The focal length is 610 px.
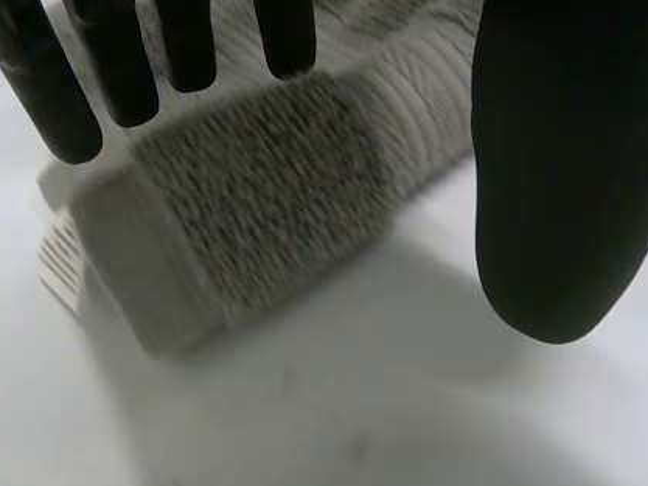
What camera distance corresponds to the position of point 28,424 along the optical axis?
0.509 ft

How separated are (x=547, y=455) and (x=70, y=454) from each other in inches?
4.21

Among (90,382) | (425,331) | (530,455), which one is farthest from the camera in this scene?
(90,382)

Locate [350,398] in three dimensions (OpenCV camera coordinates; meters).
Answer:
(0.005, 0.032, 0.127)

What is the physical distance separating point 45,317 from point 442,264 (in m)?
0.12

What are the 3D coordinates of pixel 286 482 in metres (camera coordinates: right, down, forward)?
(-0.007, 0.047, 0.119)

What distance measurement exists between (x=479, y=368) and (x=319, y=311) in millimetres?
41

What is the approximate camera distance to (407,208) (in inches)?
6.25

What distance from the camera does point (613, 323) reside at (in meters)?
0.12

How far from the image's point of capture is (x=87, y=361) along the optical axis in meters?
0.16

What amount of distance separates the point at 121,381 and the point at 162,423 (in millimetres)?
21

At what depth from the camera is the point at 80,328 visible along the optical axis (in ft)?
0.57

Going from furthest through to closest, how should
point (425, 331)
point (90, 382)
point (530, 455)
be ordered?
point (90, 382), point (425, 331), point (530, 455)

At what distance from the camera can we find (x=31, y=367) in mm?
170

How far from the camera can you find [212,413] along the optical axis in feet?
0.45

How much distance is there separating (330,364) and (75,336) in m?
0.08

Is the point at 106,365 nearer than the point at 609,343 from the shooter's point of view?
No

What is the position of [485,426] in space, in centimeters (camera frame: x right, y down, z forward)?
(2.9, 3.4, 11.4)

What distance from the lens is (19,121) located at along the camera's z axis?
30.5cm

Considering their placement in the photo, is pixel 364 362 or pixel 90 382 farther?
pixel 90 382

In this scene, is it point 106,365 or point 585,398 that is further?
point 106,365

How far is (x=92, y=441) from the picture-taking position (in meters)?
0.14

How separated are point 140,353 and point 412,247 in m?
0.07
